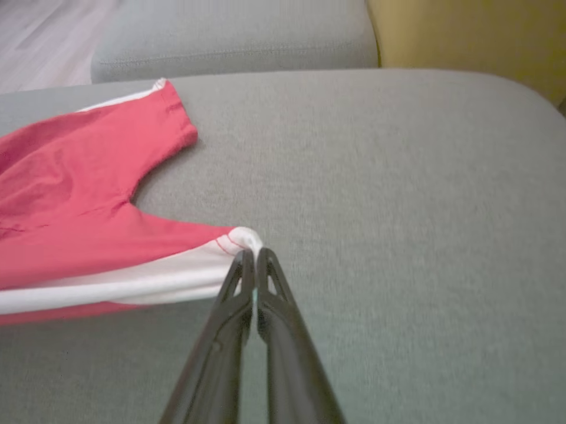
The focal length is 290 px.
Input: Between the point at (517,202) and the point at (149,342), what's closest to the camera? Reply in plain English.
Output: In the depth comparison of the point at (517,202) and the point at (149,342), the closer one is the point at (149,342).
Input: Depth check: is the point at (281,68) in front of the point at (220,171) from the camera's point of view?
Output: no
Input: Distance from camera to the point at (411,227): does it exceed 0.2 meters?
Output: yes
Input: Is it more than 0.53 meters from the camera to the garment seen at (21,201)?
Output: no
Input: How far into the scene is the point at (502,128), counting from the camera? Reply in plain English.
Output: The z-distance from the camera to the point at (502,128) is 0.359 meters.
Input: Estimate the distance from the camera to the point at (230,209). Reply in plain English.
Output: The point at (230,209) lies at roughly 0.267 meters from the camera.
